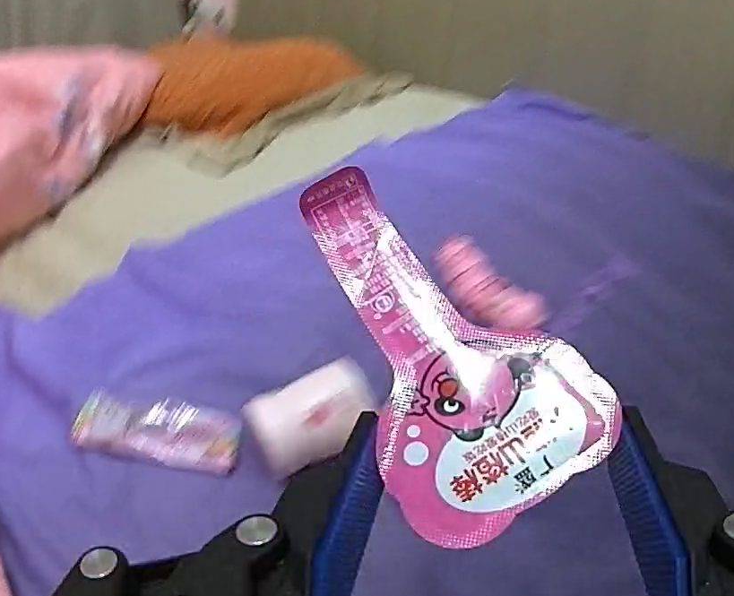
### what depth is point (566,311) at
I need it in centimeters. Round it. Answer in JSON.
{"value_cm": 42}

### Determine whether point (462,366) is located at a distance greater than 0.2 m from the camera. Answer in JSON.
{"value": false}

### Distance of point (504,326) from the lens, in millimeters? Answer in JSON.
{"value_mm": 392}

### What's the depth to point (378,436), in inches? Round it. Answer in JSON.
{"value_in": 4}

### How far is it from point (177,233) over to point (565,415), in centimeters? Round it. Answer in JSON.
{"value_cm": 54}

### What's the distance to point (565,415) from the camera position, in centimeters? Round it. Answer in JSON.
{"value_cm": 11}

